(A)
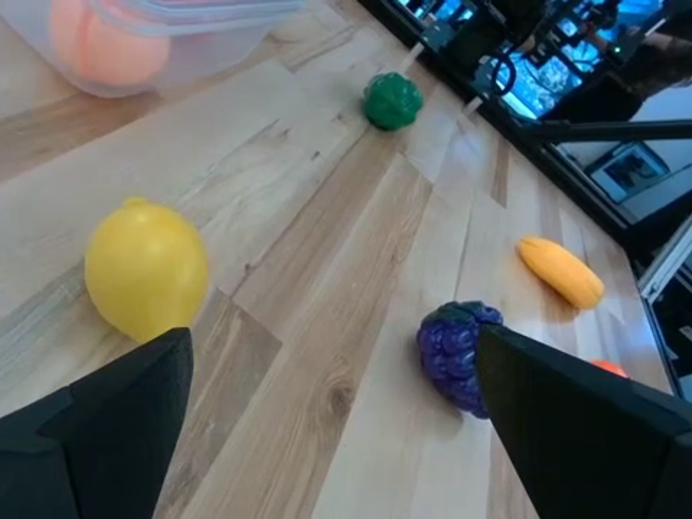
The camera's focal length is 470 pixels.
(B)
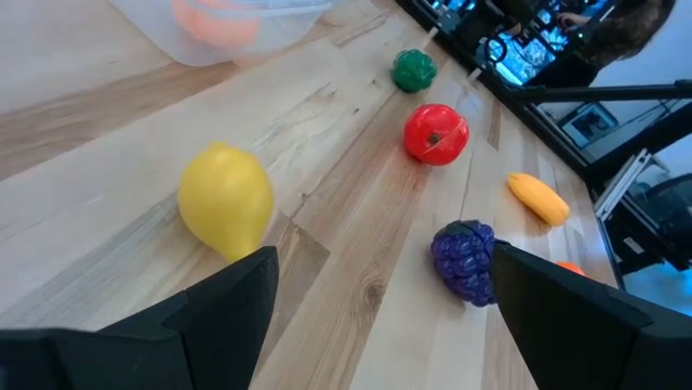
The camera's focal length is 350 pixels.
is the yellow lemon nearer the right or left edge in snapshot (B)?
left
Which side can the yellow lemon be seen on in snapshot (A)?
left
